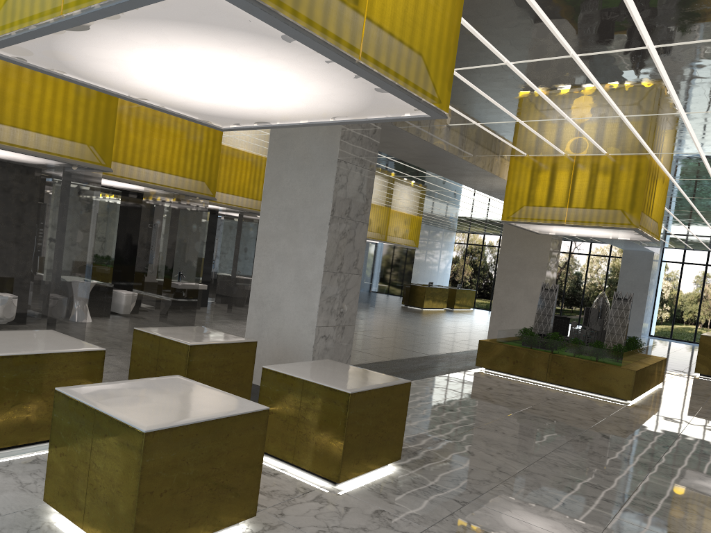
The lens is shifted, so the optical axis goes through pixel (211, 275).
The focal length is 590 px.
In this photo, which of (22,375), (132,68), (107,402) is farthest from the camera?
(22,375)

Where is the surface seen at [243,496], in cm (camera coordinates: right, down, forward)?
(29, 204, 545)

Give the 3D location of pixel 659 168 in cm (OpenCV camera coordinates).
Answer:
(1126, -268, 1489)

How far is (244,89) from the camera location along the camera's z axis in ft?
19.0

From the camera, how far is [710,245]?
109 ft

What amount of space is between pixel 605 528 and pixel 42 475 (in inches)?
245

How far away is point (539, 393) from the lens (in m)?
14.2

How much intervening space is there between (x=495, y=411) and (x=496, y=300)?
11.1m

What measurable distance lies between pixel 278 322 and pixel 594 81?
6547 mm

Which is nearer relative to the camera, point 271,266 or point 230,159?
point 271,266

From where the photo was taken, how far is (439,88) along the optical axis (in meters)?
5.65

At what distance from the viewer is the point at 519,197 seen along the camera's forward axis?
15.7m

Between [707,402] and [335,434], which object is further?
[707,402]

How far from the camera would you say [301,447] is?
7.06 metres

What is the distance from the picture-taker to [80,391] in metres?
5.35

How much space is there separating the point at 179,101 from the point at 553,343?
13.5 m

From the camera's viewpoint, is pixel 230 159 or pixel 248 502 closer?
pixel 248 502

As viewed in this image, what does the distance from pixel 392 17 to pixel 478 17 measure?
138 inches

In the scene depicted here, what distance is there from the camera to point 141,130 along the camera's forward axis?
49.2 feet

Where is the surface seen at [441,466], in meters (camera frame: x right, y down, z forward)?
(3.10, 2.59, 8.01)

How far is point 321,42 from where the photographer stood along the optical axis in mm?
4240

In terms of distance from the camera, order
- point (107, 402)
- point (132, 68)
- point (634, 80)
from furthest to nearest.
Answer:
1. point (634, 80)
2. point (132, 68)
3. point (107, 402)

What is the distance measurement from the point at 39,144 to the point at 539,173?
12.5 metres
